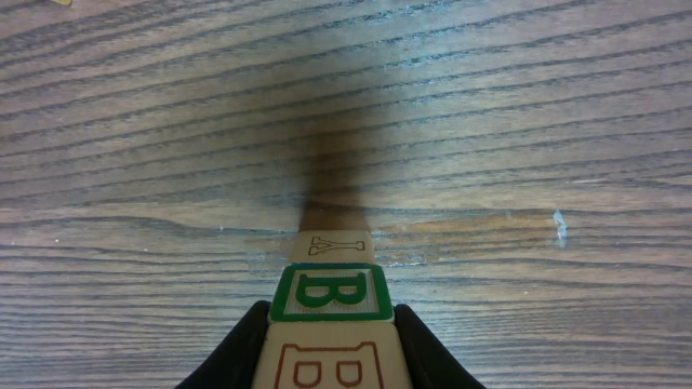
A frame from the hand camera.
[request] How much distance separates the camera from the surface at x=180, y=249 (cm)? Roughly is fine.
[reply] Maybe 15cm.
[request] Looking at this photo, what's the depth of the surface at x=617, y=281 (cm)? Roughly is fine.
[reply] About 15cm from the camera.
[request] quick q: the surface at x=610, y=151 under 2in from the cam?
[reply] No
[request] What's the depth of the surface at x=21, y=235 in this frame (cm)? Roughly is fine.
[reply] Estimated at 15cm.
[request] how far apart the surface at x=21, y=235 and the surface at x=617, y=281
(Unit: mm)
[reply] I get 253mm.
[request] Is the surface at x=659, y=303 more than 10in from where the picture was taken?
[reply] No
